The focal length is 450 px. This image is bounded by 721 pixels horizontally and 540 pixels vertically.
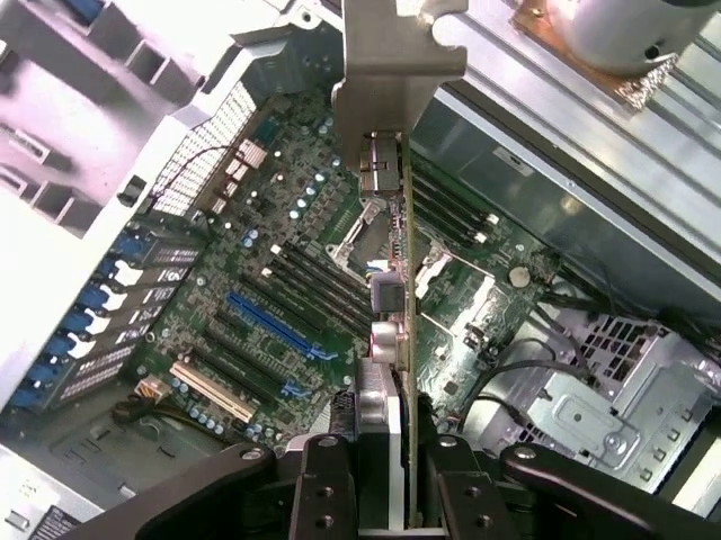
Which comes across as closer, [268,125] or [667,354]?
[667,354]

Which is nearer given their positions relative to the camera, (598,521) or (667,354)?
(598,521)

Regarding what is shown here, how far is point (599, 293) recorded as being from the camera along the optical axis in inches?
16.95

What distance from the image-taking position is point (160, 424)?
14.92 inches

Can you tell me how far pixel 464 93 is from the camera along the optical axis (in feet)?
0.864

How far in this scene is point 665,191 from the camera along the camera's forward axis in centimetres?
44.2

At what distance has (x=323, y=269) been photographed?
16.16 inches

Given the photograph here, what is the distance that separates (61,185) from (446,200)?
1.152 feet

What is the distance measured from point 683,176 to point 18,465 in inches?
23.71

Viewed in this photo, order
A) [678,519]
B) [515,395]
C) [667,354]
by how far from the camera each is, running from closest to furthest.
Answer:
[678,519] → [667,354] → [515,395]

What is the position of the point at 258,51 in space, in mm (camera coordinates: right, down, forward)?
(-63, -140, 276)

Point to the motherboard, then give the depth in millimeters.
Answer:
(258, 286), 409 millimeters

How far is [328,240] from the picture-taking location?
41.3cm

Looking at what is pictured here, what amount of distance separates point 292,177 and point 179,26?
7.38 inches

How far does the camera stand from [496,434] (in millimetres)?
435

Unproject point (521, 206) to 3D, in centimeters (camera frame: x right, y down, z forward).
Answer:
(13.3, -5.7, 36.5)

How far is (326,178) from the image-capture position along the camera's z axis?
0.409m

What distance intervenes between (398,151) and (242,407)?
34.1cm
